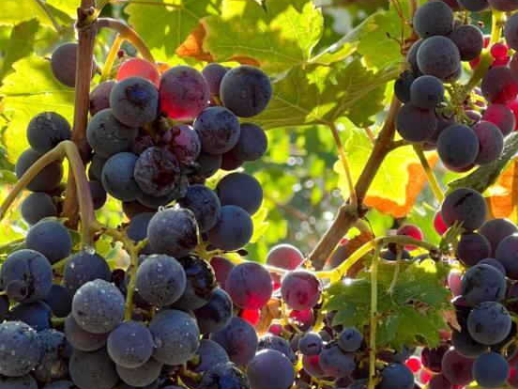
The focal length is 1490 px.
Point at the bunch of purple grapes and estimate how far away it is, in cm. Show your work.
Position in the image: (498, 303)
Edges: (474, 190), (515, 387)
Span in pixels = √((515 − 474)² + (387 − 190)²) = 201 px
Physical span ≈ 7.0 cm
Depth = focal length × physical span / span in pixels = 1490 × 7.0 / 201 = 51.9 cm
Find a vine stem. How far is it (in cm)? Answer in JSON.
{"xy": [373, 159], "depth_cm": 58.4}
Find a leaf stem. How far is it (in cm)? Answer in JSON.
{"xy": [373, 344], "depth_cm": 51.1}
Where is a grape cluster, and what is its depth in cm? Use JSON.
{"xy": [122, 350], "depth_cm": 42.1}
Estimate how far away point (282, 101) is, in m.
0.569
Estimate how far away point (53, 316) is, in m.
0.447
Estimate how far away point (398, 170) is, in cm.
66.3
